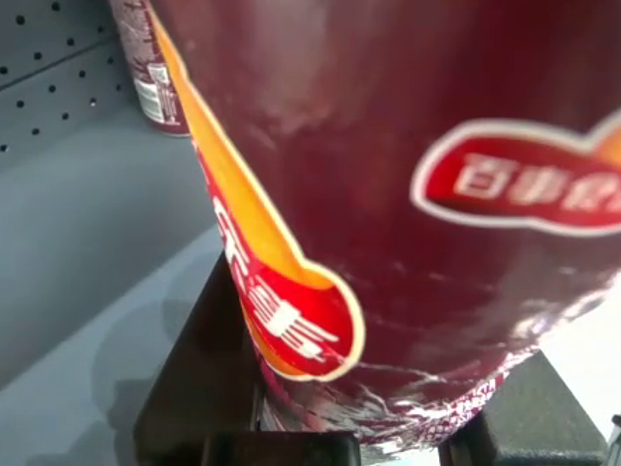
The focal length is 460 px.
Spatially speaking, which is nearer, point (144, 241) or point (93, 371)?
point (93, 371)

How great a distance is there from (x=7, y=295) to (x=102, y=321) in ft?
0.189

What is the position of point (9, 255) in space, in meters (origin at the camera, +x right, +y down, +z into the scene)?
(-0.182, 0.014, 0.271)

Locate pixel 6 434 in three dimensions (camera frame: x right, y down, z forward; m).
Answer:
(-0.142, 0.094, 0.207)

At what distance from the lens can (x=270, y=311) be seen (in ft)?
0.201

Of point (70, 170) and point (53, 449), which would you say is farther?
point (70, 170)

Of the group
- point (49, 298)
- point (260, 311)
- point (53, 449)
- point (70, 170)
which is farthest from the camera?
point (70, 170)

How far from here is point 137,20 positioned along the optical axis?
0.953 feet

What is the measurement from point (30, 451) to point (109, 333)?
0.212ft

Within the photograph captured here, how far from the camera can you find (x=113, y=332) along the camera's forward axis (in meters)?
0.246

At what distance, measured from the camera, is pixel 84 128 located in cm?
35.5

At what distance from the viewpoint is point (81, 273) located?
0.876ft

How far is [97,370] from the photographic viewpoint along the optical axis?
0.232 m

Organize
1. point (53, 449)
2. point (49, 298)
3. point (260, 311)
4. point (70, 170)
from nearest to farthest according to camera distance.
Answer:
point (260, 311), point (53, 449), point (49, 298), point (70, 170)

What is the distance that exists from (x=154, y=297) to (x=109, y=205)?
8.3 cm

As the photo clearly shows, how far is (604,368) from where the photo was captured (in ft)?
1.387

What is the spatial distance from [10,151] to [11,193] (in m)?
0.037

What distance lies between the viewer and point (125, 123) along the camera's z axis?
14.22 inches

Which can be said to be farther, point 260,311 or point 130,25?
point 130,25

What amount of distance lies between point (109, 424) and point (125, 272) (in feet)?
0.293

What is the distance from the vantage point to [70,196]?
12.10 inches

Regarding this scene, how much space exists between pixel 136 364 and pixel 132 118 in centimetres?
21.3

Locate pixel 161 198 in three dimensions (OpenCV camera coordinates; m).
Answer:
(-0.102, -0.024, 0.312)
